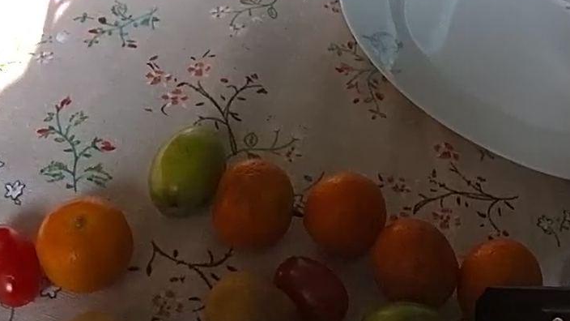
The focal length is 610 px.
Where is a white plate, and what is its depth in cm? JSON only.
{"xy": [503, 43], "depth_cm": 28.5}
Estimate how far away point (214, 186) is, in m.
0.22
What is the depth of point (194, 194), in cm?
21.2
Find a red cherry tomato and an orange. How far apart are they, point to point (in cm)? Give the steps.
Red cherry tomato: pixel (309, 284), depth ~ 19.3 cm
Orange: pixel (85, 237), depth ~ 19.1 cm
Difference across the image ~ 7.3 cm
Depth difference = 19.3 - 19.1 = 0.2 cm
Total distance = sqrt(difference across the image**2 + depth difference**2) = sqrt(7.3**2 + 0.2**2) = 7.3 cm
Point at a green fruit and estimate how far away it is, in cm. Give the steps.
Position in the image: (188, 168)
Opposite edges: (169, 215), (202, 127)
Apparent size = sqrt((202 - 169)**2 + (215 - 127)**2) = 94 px
Physical size ~ 3.5 cm
Distance = focal length * physical size / apparent size = 610 * 3.5 / 94 = 22.7 cm
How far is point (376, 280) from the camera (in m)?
0.20
